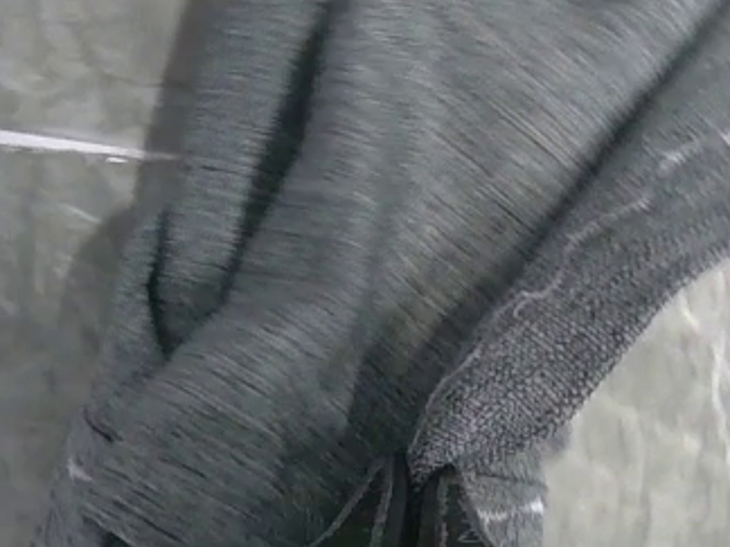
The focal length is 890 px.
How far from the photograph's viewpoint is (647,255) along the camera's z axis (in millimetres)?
158

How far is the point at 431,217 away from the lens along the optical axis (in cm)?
15.7

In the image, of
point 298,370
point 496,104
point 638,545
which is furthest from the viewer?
point 638,545

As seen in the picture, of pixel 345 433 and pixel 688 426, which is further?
pixel 688 426

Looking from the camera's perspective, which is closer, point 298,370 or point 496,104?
point 298,370

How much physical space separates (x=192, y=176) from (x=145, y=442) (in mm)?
49

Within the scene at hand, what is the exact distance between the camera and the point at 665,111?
0.169 m

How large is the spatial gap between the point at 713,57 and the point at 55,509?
14.7cm

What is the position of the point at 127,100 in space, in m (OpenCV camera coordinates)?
(-0.041, -0.030, 0.164)

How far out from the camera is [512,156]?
6.39 inches

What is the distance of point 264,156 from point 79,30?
37 millimetres

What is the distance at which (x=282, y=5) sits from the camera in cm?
16.2

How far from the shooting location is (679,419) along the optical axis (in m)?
0.205

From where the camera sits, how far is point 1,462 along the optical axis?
15.7 centimetres

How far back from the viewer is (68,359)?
0.161 meters

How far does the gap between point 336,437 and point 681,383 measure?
0.102m

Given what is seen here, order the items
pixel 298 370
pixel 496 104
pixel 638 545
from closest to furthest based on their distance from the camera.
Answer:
pixel 298 370
pixel 496 104
pixel 638 545

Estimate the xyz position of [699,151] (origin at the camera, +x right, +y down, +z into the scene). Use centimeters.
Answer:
(6.3, -2.3, 16.4)

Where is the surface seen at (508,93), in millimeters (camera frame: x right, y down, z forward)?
(26, -32, 162)

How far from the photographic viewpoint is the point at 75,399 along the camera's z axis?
0.161 metres

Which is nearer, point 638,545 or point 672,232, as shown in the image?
point 672,232

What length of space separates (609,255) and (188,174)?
76 mm

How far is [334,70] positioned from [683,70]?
0.228ft
